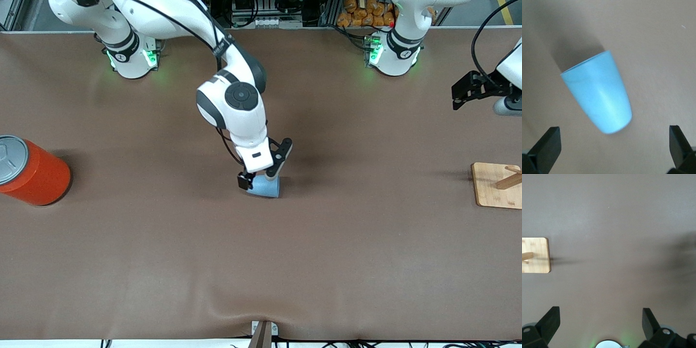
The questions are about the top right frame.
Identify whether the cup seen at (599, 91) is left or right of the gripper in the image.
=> Left
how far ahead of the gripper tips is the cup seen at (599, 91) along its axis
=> Approximately 86 mm
